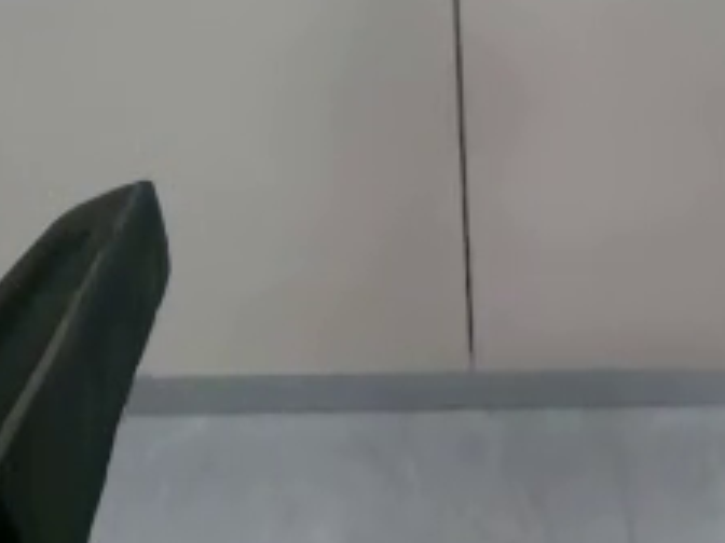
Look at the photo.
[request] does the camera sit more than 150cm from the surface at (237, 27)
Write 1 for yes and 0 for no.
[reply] 0
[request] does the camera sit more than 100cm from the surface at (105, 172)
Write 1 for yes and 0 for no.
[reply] 0
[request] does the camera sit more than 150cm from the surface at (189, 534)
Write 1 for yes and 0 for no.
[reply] 0
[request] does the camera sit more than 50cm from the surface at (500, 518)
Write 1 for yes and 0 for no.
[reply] 1
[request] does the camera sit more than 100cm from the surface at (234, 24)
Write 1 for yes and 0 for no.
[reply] 0
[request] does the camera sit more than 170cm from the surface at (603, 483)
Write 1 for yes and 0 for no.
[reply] 0
